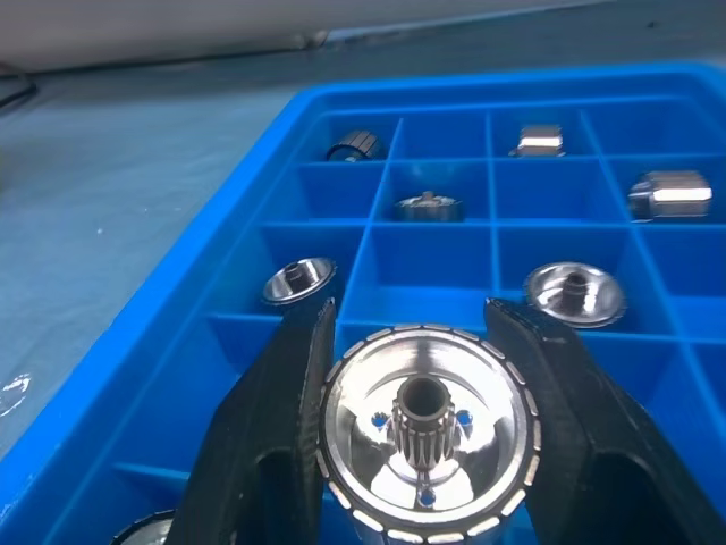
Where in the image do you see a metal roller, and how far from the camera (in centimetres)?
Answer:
<422, 429>, 7 cm
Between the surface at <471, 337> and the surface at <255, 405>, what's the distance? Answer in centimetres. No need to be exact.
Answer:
around 4 cm
